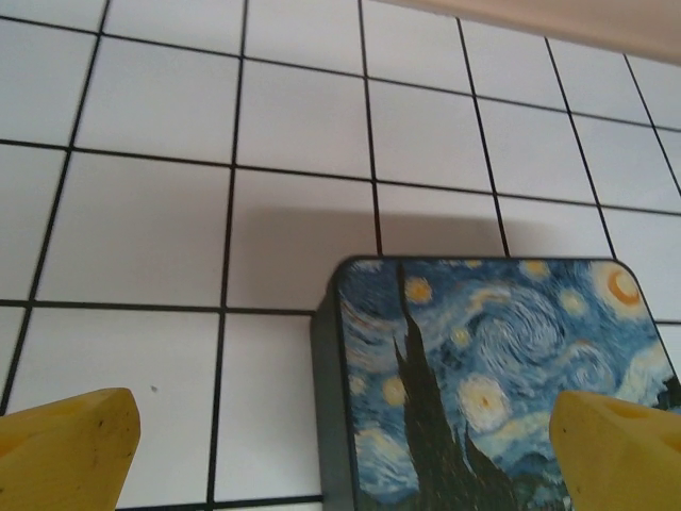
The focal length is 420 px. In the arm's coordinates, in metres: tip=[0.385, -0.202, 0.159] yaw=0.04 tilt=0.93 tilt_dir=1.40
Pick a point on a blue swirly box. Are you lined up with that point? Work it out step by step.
Blue swirly box: at (445, 359)
Spot straight below the gripper: (268, 435)
Gap right in the image ≈ 0.065 m
Gap up in the image ≈ 0.028 m
Image right, in the arm's axes = (cos(yaw), sin(yaw)) = (cos(0.04), sin(0.04)) = (0.999, 0.040)
Image up, in the arm's axes = (-sin(yaw), cos(yaw)) = (-0.040, 0.999)
Move = gap right * image right + gap up * image up = 0.065 * (0.999, 0.040) + 0.028 * (-0.040, 0.999) = (0.064, 0.031) m
Goal = tip + move = (0.385, -0.202) + (0.064, 0.031) = (0.449, -0.171) m
Distance to move = sqrt(0.064^2 + 0.031^2) = 0.071 m
Lined up (within 0.02 m)? 0.071 >= 0.02, so no
